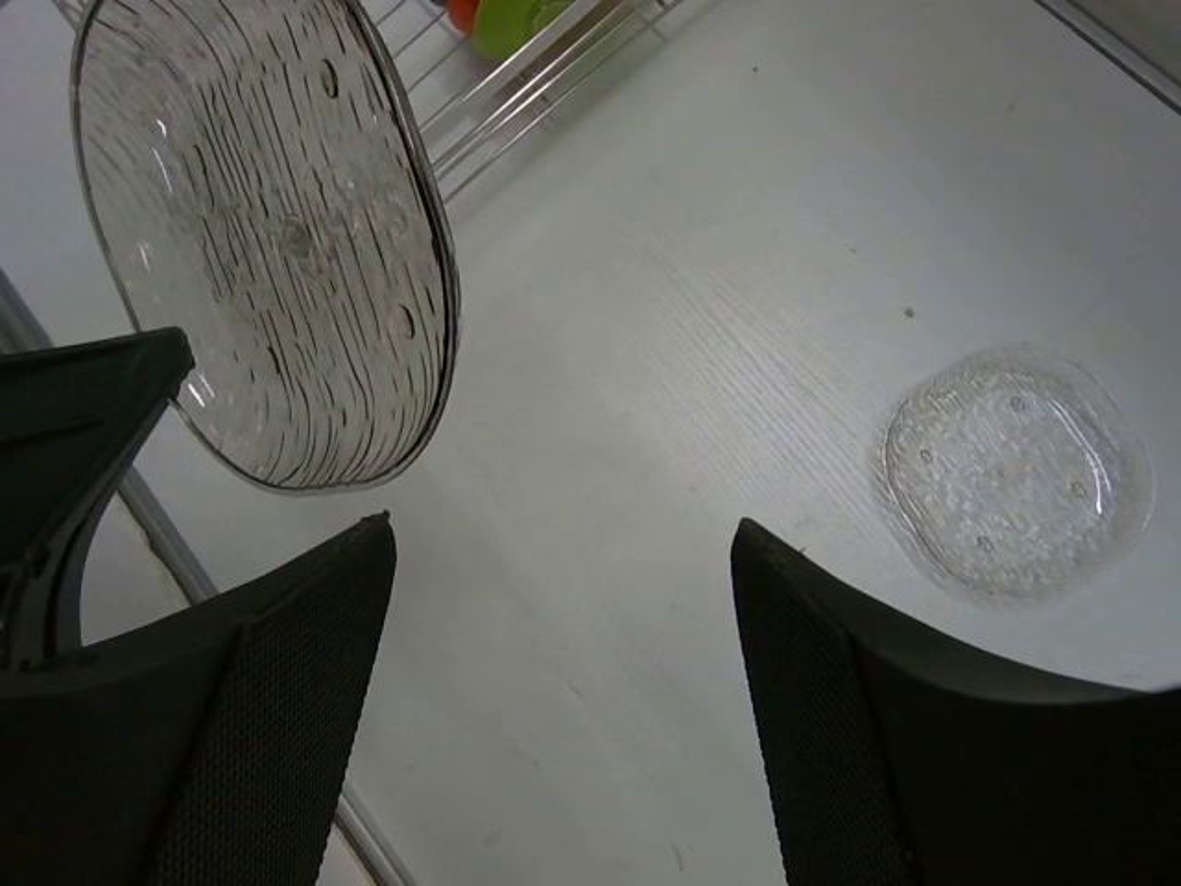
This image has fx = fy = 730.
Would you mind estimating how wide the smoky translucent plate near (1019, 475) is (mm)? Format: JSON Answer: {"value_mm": 149}
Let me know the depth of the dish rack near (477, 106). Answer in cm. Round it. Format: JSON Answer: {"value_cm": 54}
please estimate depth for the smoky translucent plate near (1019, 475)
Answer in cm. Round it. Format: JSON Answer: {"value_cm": 44}
